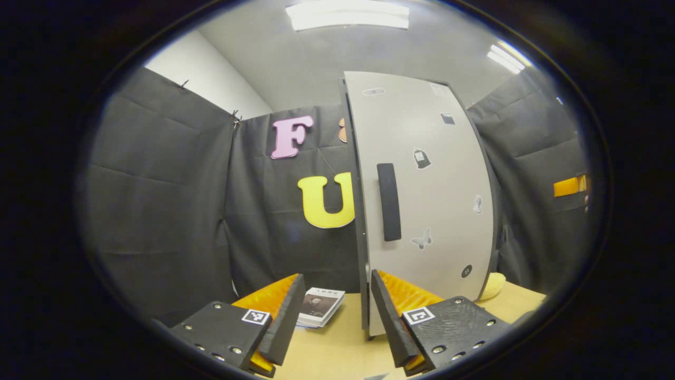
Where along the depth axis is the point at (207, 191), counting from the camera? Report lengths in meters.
about 0.79 m

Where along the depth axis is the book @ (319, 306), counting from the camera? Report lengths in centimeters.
about 51 cm

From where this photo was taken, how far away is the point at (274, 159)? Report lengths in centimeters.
about 103 cm

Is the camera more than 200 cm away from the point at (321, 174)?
no

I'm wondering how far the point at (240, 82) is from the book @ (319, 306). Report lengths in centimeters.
about 259 cm

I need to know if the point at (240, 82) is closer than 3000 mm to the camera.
yes

